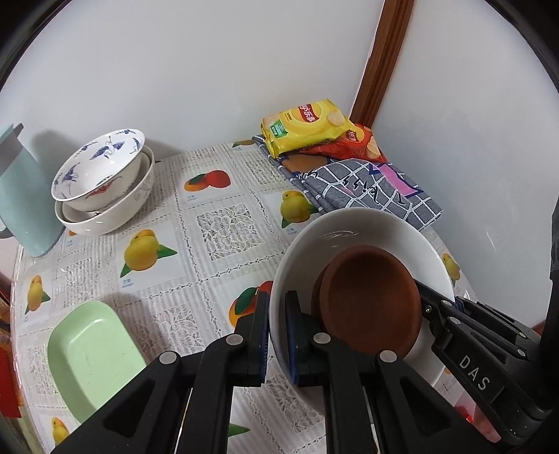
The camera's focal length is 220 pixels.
Input: Compute the depth of the spot at pixel (356, 173) in camera coordinates.
Output: 363 millimetres
Input: Please verify whether the lens is less than 60 millimetres from the spot at pixel (273, 314).
Output: No
Input: How much greater is the camera distance to the spot at pixel (251, 174) than to the spot at pixel (318, 255)?
Output: 264 millimetres
Input: does the spot at pixel (144, 360) sit closer to the lens than the spot at pixel (208, 298) does
Output: Yes
Input: Has the spot at pixel (148, 222) got more than 140 millimetres of space between it and the camera?
Output: Yes
Input: Tell me the distance between the spot at pixel (251, 174) and the spot at pixel (356, 173).
Output: 197 millimetres
Input: How far is it from the spot at pixel (318, 255) over to the spot at pixel (144, 360)?
Output: 191 millimetres
